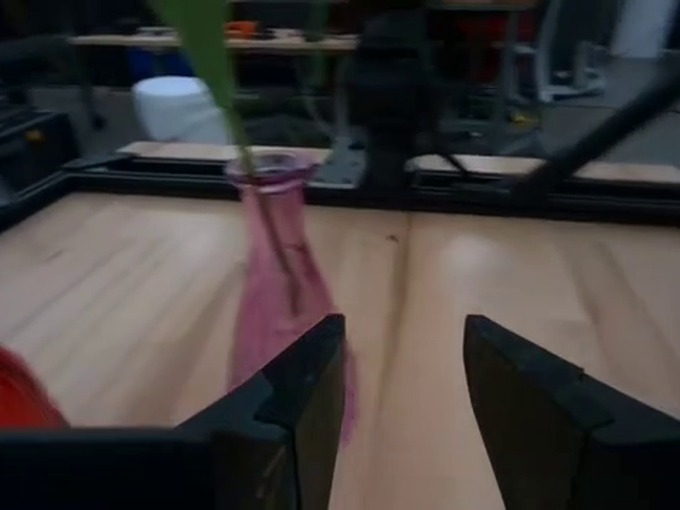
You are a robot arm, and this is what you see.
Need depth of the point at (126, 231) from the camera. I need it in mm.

450mm.

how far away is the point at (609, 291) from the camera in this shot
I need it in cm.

33.9cm.

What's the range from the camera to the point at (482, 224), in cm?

43.6cm.

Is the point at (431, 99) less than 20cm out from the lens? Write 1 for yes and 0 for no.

0

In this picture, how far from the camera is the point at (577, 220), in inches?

17.1in.

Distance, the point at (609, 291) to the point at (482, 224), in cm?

13.3cm.

